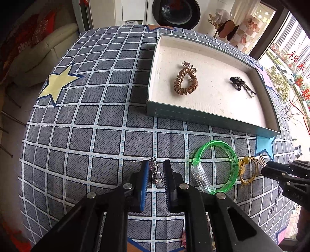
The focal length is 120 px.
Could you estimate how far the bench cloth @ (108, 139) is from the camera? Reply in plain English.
The bench cloth @ (108, 139) has a depth from the camera of 6.0 inches.

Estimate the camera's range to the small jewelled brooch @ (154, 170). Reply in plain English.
From where the picture was taken, the small jewelled brooch @ (154, 170) is about 5.7 inches away.

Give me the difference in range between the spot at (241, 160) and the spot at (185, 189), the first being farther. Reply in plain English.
From the camera, the spot at (241, 160) is more distant than the spot at (185, 189) by 3.6 inches.

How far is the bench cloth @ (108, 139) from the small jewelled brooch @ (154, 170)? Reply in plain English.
The distance from the bench cloth @ (108, 139) to the small jewelled brooch @ (154, 170) is 2.9 inches.

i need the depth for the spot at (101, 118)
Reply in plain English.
The spot at (101, 118) appears at a camera distance of 6.4 inches.

